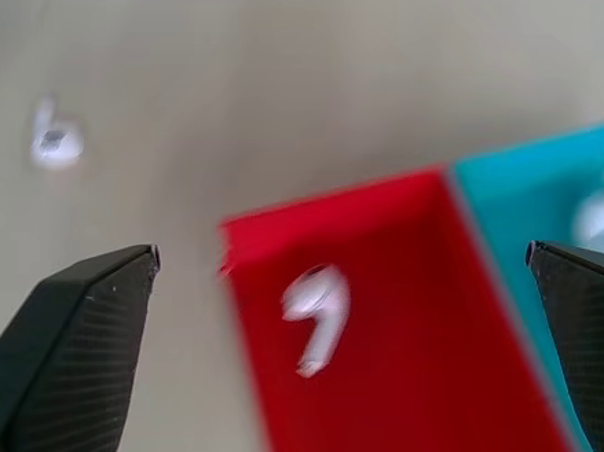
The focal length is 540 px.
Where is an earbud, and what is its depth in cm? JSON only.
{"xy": [314, 302], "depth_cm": 20.0}
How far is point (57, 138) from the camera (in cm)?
24.4
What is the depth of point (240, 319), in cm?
21.1
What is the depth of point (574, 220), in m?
0.236
